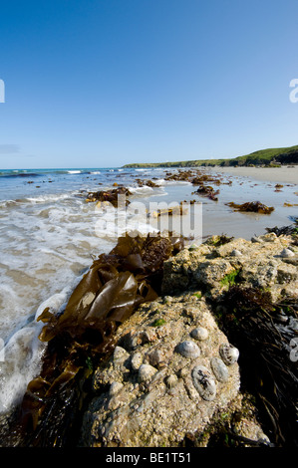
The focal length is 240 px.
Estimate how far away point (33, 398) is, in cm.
36.4
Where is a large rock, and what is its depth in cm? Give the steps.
Location: (160, 377)
Opposite edges: (103, 445), (212, 318)
Span in the image = sqrt((212 - 103)^2 + (445 - 318)^2) = 167 px
True span ≈ 22.3 cm
Depth = focal length * true span / span in the image = 240 * 22.3 / 167 = 32.0 cm
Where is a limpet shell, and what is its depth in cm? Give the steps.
Location: (203, 382)
Opposite edges: (196, 365), (211, 400)
Span in the image = sqrt((211 - 196)^2 + (400 - 365)^2) = 38 px
True span ≈ 4.9 cm
Depth = focal length * true span / span in the image = 240 * 4.9 / 38 = 30.9 cm
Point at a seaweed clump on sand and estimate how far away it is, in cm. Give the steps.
Location: (89, 334)
Opposite edges: (25, 445), (147, 236)
Span in the image = sqrt((147 - 25)^2 + (445 - 236)^2) = 242 px
True span ≈ 43.8 cm
Depth = focal length * true span / span in the image = 240 * 43.8 / 242 = 43.4 cm
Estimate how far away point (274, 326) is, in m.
0.37
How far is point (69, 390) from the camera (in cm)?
37.5
